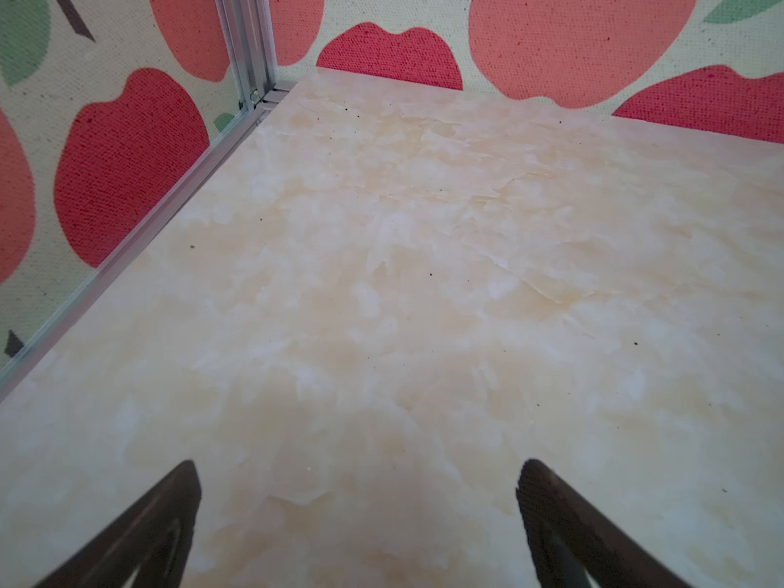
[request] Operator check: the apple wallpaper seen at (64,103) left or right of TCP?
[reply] left
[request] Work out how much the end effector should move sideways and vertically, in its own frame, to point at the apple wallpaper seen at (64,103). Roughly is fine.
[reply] left 20 centimetres / up 9 centimetres
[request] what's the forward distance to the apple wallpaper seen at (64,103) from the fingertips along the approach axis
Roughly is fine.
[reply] 20 centimetres
